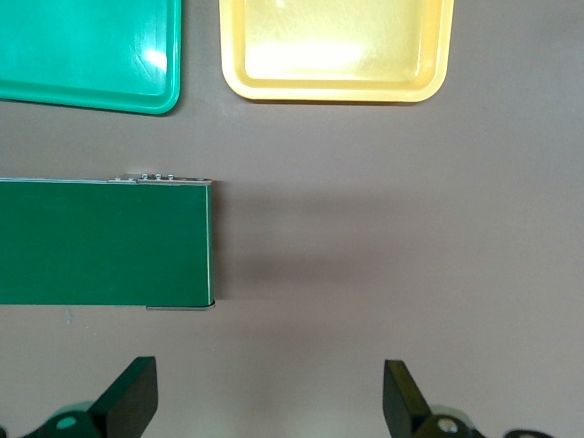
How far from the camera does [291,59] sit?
47.4cm

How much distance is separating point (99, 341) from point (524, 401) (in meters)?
0.66

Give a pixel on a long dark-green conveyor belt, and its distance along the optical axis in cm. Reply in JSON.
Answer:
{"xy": [92, 243], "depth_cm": 44.9}

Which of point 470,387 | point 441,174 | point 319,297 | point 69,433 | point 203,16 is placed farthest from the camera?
point 470,387

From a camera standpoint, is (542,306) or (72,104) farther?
(542,306)

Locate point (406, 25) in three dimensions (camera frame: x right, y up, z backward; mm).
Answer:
(138, 234, -467)

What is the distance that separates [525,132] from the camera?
500 mm

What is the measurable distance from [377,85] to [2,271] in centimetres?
49.5

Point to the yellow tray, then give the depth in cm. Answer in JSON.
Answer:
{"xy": [337, 46], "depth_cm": 47.1}

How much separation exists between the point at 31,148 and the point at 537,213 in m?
0.67

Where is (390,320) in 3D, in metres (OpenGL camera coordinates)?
(0.144, -0.149, -0.560)

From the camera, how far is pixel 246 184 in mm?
508

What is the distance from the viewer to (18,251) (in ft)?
1.46

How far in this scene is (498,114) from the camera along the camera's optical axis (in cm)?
49.4

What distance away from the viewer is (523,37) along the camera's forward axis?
473 millimetres

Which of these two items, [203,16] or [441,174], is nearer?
[203,16]

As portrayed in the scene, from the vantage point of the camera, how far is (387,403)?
0.14 meters

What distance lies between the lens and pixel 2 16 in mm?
456

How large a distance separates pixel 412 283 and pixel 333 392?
0.21m
